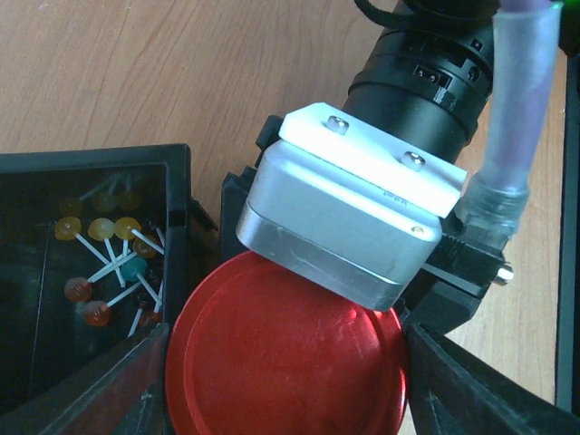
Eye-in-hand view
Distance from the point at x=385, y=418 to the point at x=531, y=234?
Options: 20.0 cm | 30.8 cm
20.0 cm
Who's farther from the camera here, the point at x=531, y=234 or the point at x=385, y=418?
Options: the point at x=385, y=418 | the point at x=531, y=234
the point at x=531, y=234
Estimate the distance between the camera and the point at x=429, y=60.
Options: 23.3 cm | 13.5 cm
13.5 cm
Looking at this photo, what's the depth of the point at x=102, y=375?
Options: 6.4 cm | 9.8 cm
6.4 cm
